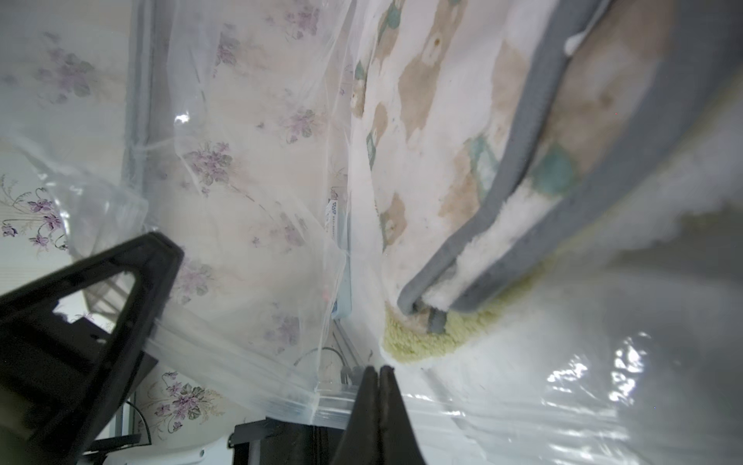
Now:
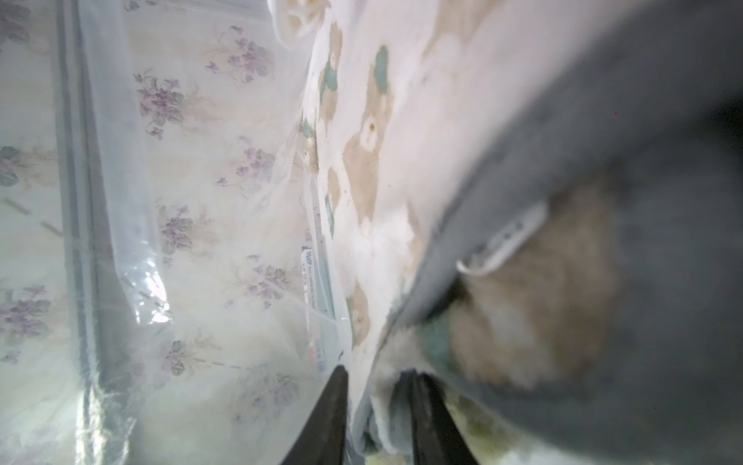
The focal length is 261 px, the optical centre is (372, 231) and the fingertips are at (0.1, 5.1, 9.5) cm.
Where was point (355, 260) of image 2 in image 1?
[396, 176]
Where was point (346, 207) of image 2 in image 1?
[392, 133]
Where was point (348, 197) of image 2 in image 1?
[396, 123]
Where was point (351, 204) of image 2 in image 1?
[399, 128]
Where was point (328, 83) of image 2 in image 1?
[389, 22]
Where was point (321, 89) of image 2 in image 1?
[381, 30]
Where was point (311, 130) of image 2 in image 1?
[363, 73]
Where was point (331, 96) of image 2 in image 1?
[392, 33]
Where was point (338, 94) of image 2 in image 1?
[399, 30]
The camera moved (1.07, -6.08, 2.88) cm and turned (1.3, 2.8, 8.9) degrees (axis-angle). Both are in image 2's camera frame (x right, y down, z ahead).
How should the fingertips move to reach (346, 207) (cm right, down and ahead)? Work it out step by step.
Match in image 1: (392, 133)
Lens distortion: small, but non-square pixels can throw off triangulation
Depth by eye ≈ 16.7 cm
Right of the camera = (x − centre x) × depth ÷ focal length = (346 − 372) × 16.7 ÷ 261 = -1.7 cm
Down from the camera = (y − centre y) × depth ÷ focal length = (207 − 231) × 16.7 ÷ 261 = -1.5 cm
Offset = (right, down, depth) − fingertips = (-1.7, -1.5, 16.7) − (0.1, 5.1, 9.5) = (-1.8, -6.6, 7.2) cm
Between the fingers? no
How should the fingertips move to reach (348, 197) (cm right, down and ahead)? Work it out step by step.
Match in image 1: (396, 123)
Lens distortion: small, but non-square pixels can throw off triangulation
Depth by eye ≈ 16.0 cm
Right of the camera ≈ -1.5 cm
Down from the camera ≈ -1.9 cm
Offset = (right, down, depth) − fingertips = (-1.5, -1.9, 16.0) − (0.1, 5.1, 9.5) = (-1.6, -7.0, 6.5) cm
Between the fingers? no
